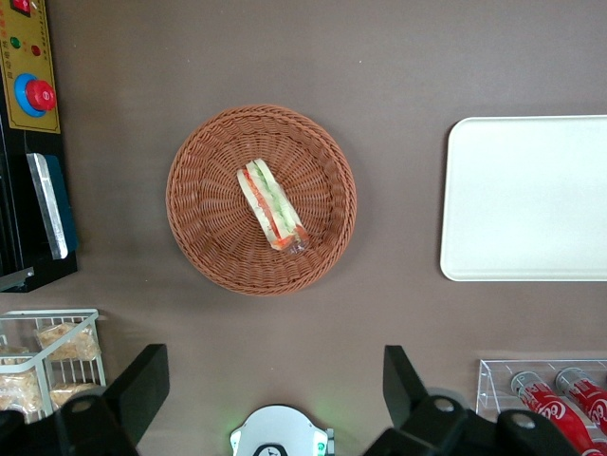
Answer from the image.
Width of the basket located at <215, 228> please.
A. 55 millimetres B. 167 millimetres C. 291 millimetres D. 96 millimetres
C. 291 millimetres
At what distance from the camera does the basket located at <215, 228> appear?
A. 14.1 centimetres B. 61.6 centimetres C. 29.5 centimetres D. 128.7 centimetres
B. 61.6 centimetres
